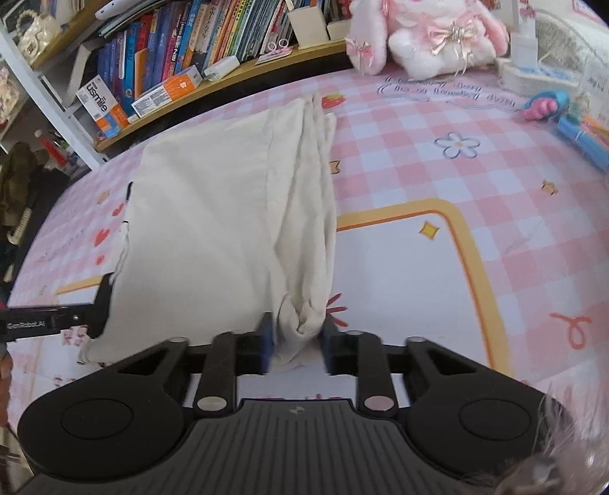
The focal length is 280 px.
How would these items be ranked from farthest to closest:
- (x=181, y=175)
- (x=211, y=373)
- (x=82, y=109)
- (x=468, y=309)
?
1. (x=82, y=109)
2. (x=181, y=175)
3. (x=468, y=309)
4. (x=211, y=373)

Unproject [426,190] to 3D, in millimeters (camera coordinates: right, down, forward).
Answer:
(103, -50, 204)

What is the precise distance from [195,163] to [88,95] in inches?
17.16

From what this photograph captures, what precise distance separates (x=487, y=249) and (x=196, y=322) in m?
0.196

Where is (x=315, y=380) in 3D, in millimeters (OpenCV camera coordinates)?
(11, 73, 154)

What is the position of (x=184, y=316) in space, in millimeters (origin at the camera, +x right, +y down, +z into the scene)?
(-72, 40, 172)

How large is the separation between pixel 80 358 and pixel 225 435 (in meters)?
0.288

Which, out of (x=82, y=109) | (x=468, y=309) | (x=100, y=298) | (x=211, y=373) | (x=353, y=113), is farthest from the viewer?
(x=82, y=109)

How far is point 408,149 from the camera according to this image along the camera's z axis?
0.235 m

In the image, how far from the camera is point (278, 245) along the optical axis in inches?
6.76

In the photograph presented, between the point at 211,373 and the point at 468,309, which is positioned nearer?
the point at 211,373

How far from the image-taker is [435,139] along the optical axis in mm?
232

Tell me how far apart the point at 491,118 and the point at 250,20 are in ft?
1.400

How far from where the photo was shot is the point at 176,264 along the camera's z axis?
0.639 feet

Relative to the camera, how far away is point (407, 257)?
0.180 meters

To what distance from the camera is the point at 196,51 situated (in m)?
0.431

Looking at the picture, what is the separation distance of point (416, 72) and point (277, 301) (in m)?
0.332

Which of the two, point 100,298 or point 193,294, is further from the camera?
point 100,298

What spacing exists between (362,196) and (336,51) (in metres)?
0.320

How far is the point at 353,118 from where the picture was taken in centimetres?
28.9

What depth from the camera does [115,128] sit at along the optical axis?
1.593 ft

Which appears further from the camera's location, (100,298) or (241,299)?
(100,298)

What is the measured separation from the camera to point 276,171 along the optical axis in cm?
20.2
